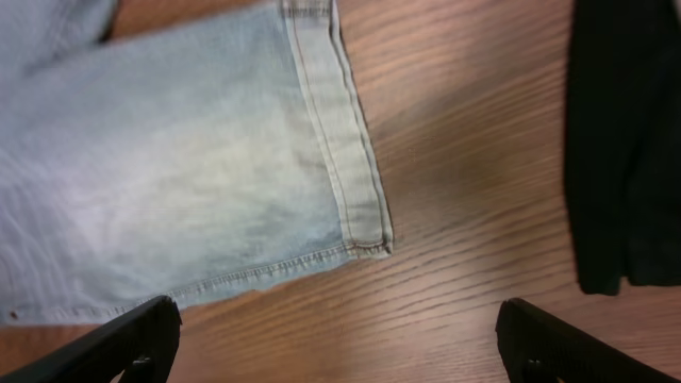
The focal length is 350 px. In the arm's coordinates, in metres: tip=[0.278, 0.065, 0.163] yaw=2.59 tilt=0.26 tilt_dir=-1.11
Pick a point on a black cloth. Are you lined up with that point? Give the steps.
Black cloth: at (623, 112)
Going straight down, the gripper lands at: (389, 171)
Error right in the image ~ 0.142 m
Error up in the image ~ 0.046 m
Image right, in the arm's axes = (cos(yaw), sin(yaw)) = (cos(2.59), sin(2.59)) = (-0.852, 0.524)
Image up, in the arm's axes = (-sin(yaw), cos(yaw)) = (-0.524, -0.852)
Move = error right * image right + error up * image up = 0.142 * (-0.852, 0.524) + 0.046 * (-0.524, -0.852) = (-0.145, 0.035) m
Target = tip + move = (0.278, 0.065) + (-0.145, 0.035) = (0.133, 0.100) m
Length of the move = sqrt((-0.145)**2 + 0.035**2) = 0.149 m
Lined up (within 0.02 m)? 0.149 >= 0.02, so no
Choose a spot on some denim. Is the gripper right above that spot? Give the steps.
Denim: at (193, 192)
Going straight down, the gripper lands at: (389, 171)
Error right in the image ~ -0.170 m
Error up in the image ~ -0.029 m
Image right, in the arm's axes = (cos(yaw), sin(yaw)) = (cos(2.59), sin(2.59)) = (-0.852, 0.524)
Image up, in the arm's axes = (-sin(yaw), cos(yaw)) = (-0.524, -0.852)
Move = error right * image right + error up * image up = -0.170 * (-0.852, 0.524) + (-0.029) * (-0.524, -0.852) = (0.160, -0.064) m
Target = tip + move = (0.278, 0.065) + (0.160, -0.064) = (0.438, 0.001) m
Length of the move = sqrt(0.160**2 + (-0.064)**2) = 0.172 m
Lined up (within 0.02 m)? 0.172 >= 0.02, so no
